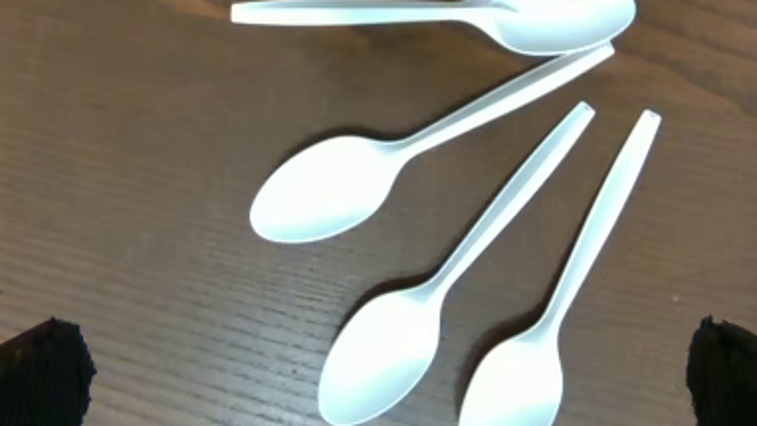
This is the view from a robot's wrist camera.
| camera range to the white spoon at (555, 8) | 27.0 cm |
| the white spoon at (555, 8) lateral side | Right |
